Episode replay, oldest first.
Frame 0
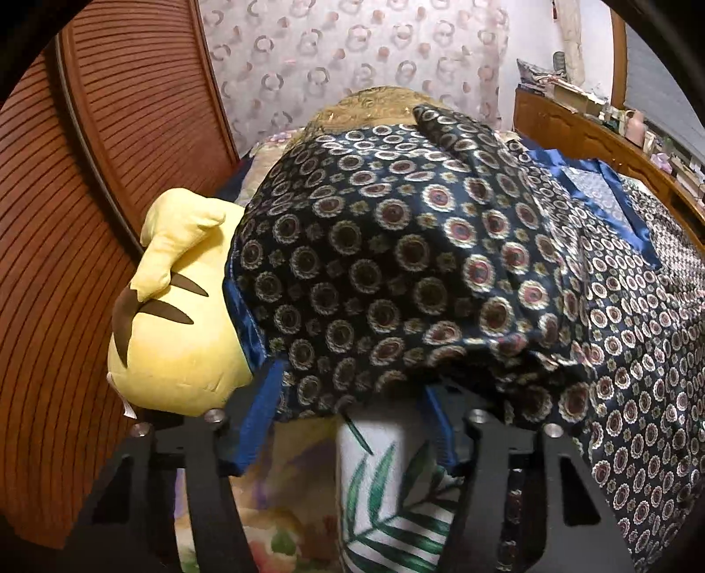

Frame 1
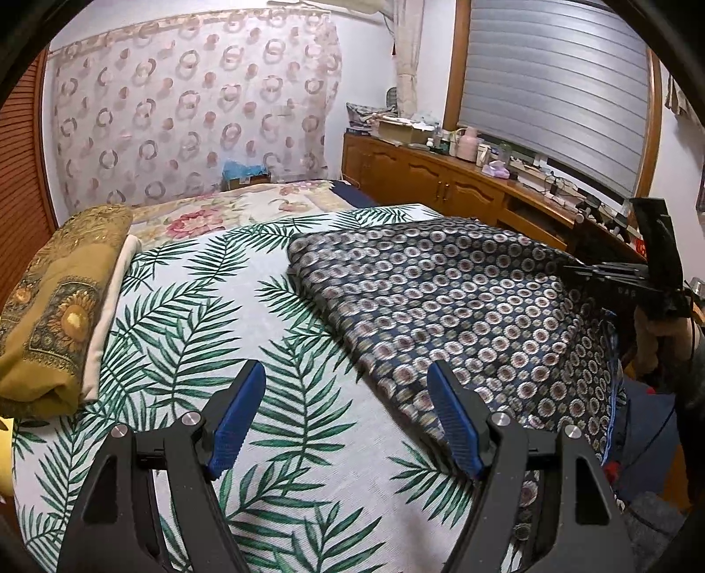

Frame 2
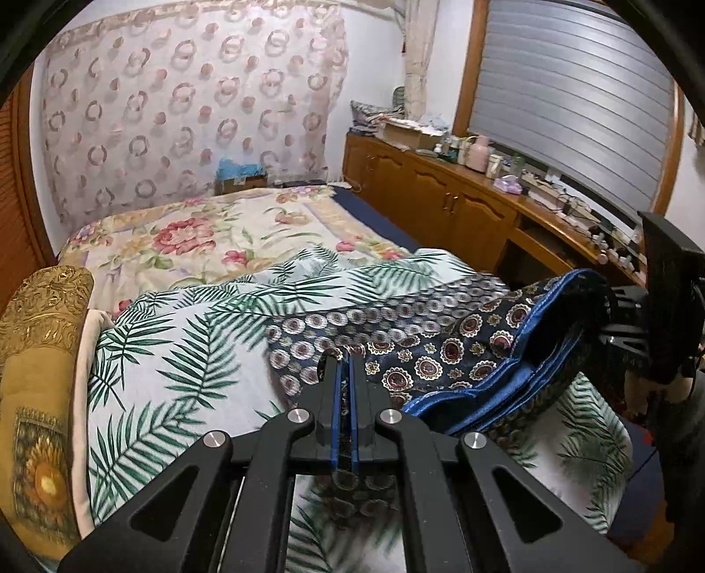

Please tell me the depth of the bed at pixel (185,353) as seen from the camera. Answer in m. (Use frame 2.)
About 0.217 m.

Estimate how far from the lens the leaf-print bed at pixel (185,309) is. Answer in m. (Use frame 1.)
The depth is 0.223 m.

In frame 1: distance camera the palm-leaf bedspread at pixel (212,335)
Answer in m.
It's 0.205 m away.

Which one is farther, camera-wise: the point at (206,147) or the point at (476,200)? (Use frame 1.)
The farther one is the point at (206,147).

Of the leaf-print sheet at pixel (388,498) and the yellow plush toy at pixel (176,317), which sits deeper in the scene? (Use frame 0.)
The yellow plush toy, it's more distant.

